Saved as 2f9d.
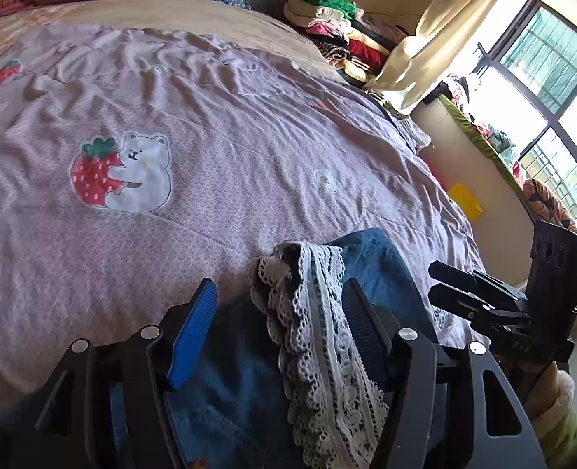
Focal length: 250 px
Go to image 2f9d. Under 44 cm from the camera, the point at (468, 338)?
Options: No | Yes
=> Yes
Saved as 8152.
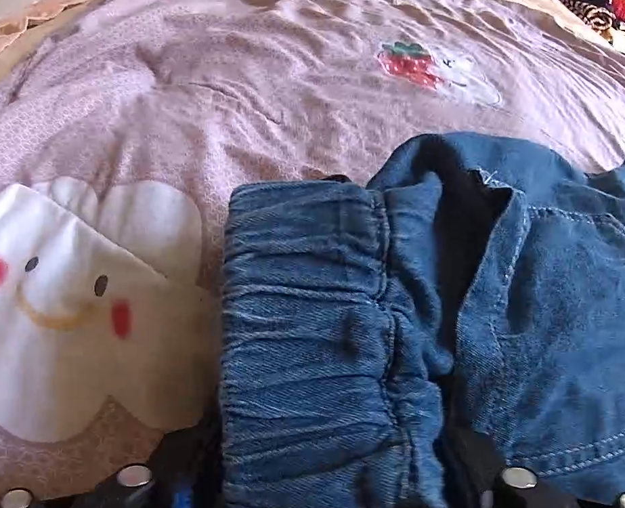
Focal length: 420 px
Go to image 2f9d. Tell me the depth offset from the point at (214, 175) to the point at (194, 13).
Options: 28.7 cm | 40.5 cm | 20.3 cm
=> 40.5 cm
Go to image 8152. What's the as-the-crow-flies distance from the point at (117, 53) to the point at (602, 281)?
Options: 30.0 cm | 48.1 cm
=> 30.0 cm
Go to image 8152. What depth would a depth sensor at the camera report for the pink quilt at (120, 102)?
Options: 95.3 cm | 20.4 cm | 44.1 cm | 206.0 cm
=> 20.4 cm
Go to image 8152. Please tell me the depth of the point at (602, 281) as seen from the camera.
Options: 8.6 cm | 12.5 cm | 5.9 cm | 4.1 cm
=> 12.5 cm
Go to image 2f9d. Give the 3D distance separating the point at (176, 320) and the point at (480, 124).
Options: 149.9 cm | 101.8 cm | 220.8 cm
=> 220.8 cm
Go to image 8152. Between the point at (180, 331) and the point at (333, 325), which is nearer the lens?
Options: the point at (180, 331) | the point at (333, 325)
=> the point at (333, 325)
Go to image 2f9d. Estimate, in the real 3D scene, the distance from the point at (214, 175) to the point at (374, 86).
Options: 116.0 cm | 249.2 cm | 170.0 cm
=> 170.0 cm
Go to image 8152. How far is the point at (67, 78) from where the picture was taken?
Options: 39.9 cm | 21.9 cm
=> 21.9 cm
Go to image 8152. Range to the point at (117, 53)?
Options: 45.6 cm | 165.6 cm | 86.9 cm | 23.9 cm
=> 23.9 cm
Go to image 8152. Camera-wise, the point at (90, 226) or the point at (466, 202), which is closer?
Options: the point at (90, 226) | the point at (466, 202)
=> the point at (466, 202)
